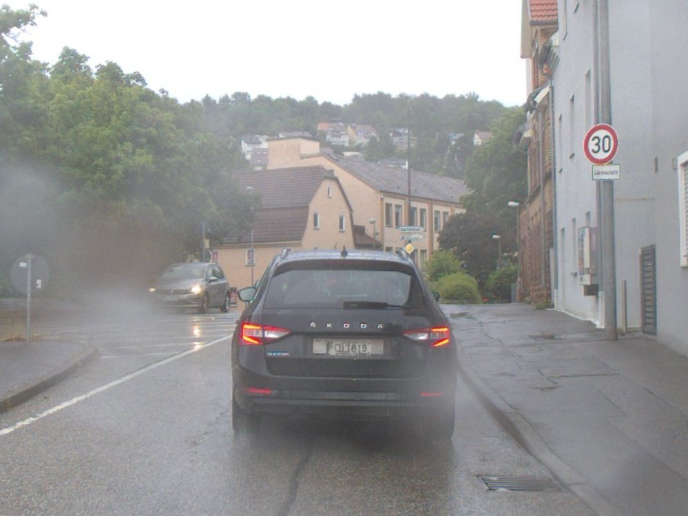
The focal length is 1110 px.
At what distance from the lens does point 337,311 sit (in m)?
7.82

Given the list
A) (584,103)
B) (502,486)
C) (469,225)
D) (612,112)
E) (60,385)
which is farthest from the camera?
(469,225)

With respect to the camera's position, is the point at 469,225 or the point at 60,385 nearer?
the point at 60,385

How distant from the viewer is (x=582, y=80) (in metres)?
23.8

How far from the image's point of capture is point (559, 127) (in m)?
29.1

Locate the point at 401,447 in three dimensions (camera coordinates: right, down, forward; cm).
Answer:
(41, 128, 797)

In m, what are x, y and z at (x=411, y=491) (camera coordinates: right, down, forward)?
(0.45, 1.49, 7.52)

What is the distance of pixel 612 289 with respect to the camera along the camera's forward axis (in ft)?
67.1

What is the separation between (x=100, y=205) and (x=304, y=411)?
27398 mm

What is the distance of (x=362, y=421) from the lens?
7.84 metres

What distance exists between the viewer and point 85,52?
51.8m

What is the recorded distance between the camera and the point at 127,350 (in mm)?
16033

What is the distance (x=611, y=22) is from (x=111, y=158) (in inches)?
692

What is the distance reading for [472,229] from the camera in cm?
7556

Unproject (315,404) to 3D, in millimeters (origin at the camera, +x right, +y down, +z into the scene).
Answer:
(-203, 964, 7718)

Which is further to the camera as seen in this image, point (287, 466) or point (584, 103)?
point (584, 103)

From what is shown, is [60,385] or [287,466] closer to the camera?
[287,466]

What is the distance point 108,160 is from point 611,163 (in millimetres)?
17444

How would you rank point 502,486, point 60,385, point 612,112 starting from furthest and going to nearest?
point 612,112 > point 60,385 > point 502,486

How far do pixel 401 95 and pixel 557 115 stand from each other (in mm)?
30463

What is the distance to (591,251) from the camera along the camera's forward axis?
21.1 meters

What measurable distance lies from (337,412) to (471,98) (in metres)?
10.2

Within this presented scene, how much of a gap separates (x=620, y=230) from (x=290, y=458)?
13.9 m
